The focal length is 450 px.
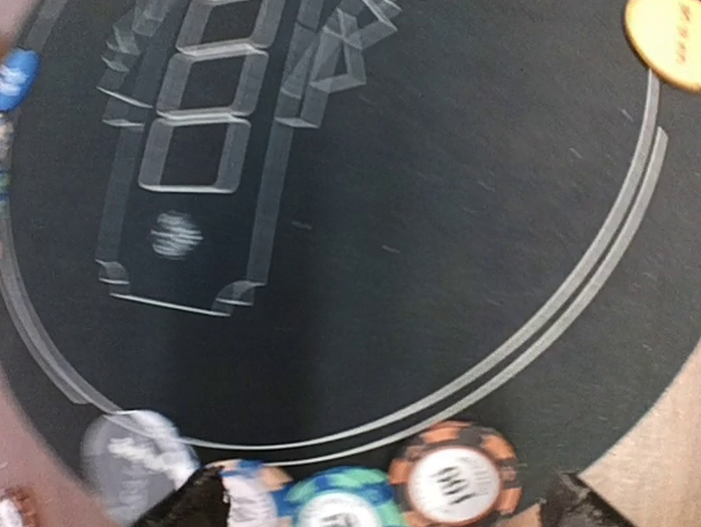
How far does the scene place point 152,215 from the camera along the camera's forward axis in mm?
187

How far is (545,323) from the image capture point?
0.449 feet

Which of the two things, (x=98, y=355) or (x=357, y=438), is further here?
(x=98, y=355)

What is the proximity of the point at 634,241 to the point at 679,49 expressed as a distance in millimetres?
85

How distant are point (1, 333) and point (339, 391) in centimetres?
21.9

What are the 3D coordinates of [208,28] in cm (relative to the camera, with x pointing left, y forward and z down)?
(7.2, 19.5, -11.7)

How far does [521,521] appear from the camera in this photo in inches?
5.14

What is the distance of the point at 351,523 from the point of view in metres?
0.136

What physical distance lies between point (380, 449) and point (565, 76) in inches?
6.04

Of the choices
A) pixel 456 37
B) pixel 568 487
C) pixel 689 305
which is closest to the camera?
pixel 568 487

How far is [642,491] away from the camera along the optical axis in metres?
0.120

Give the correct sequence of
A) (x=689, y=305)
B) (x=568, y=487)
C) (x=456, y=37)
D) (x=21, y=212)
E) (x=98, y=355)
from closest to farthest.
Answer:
1. (x=568, y=487)
2. (x=689, y=305)
3. (x=456, y=37)
4. (x=98, y=355)
5. (x=21, y=212)

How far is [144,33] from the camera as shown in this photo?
0.209 meters

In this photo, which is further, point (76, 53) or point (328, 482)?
point (76, 53)

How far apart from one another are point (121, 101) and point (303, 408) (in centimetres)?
18.0

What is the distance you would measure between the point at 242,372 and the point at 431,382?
72 mm

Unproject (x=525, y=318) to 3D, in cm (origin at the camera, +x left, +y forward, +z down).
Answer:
(-5.8, 13.9, 1.8)

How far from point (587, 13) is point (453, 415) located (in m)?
0.165

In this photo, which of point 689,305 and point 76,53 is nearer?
point 689,305

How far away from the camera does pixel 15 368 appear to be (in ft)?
0.681

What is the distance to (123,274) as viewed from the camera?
0.188 meters

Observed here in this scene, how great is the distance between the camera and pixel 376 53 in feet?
0.547

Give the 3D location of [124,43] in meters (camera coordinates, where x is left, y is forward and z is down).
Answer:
(0.131, 0.212, -0.125)
